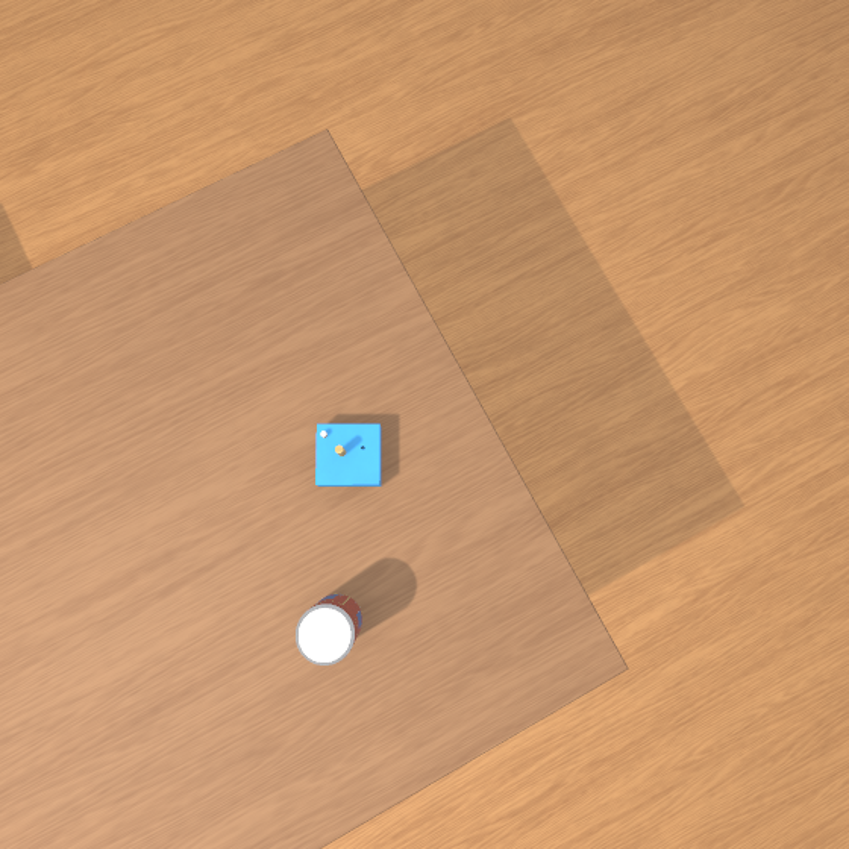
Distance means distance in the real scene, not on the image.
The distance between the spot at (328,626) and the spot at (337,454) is 22 cm.
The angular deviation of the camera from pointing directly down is 9°.
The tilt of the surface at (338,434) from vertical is 90°.
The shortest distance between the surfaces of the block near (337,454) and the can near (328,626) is 14 cm.
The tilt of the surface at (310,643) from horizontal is 1°.
